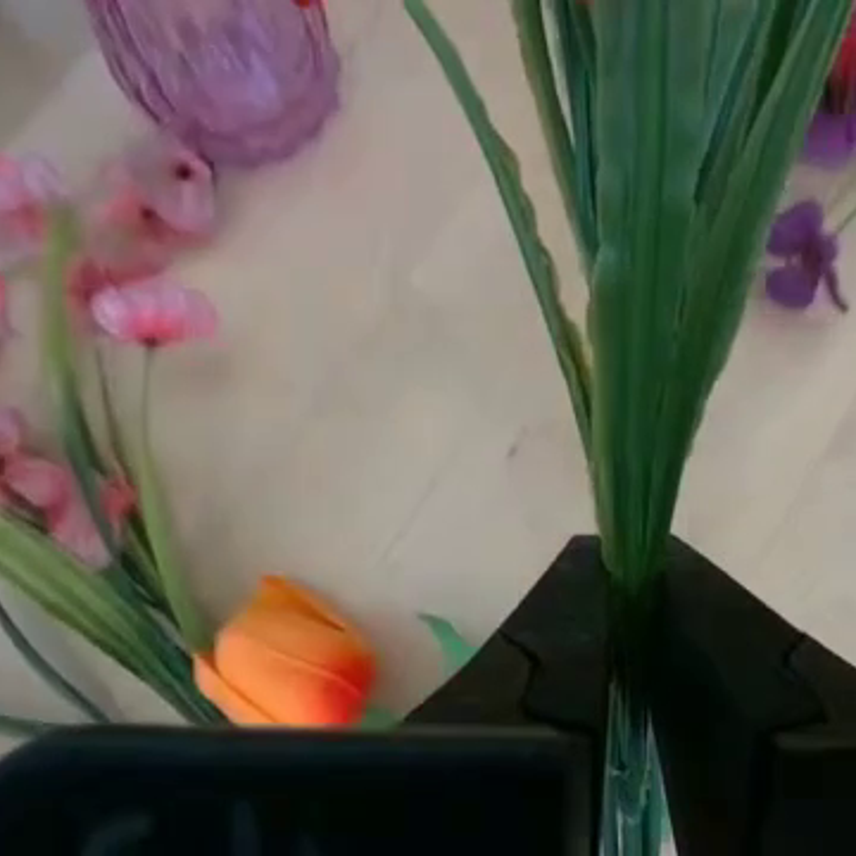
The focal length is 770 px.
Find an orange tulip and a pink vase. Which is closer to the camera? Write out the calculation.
Orange tulip: pixel (288, 669), depth ~ 19.1 cm
Pink vase: pixel (224, 63), depth ~ 24.0 cm
Depths: 19.1 < 24.0
Closer: orange tulip
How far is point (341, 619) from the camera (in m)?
0.22
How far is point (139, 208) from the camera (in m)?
0.23
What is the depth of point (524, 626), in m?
0.07
